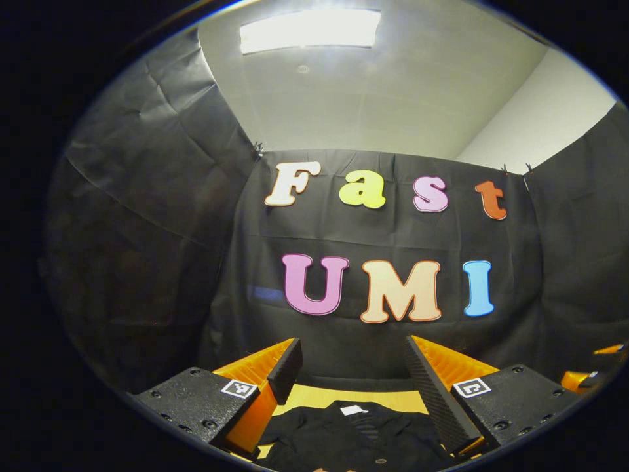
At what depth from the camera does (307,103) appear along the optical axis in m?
1.666

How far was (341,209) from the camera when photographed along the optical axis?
3.210 ft

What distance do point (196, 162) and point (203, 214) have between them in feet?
0.843

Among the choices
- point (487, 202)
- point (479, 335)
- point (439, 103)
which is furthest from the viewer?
point (439, 103)

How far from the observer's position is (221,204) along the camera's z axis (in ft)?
3.177

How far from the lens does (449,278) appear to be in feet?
2.357

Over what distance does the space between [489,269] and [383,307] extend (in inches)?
19.67

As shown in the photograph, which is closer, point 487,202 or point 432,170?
point 487,202

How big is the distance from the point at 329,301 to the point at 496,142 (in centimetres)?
189.9

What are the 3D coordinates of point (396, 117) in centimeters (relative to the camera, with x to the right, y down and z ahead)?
(73.0, -132.9, 159.5)

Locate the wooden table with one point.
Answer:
(388, 398)

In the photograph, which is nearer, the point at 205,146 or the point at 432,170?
the point at 205,146

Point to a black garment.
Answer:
(356, 436)

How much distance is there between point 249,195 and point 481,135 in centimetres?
213.9

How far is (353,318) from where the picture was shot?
78.0 cm

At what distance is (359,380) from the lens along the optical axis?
0.656 m

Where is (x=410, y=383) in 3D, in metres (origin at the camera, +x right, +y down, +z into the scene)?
(0.358, 0.709, 0.592)

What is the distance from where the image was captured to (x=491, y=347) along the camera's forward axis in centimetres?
51.0

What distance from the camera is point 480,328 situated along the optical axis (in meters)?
0.573
